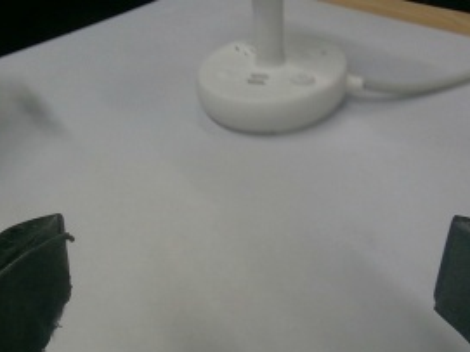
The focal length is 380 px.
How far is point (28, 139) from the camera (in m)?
0.316
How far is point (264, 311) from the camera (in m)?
0.180
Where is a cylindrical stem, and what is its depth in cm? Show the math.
Position in the image: (273, 56)
Endpoints: (254, 32), (281, 32)
Size in pixels = 281 − 254 = 27 px
Actual size ≈ 2.0 cm
Distance from the camera = focal length × actual size ÷ size in pixels = 380 × 2.0 ÷ 27 = 28.1 cm
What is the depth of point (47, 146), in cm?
30.6
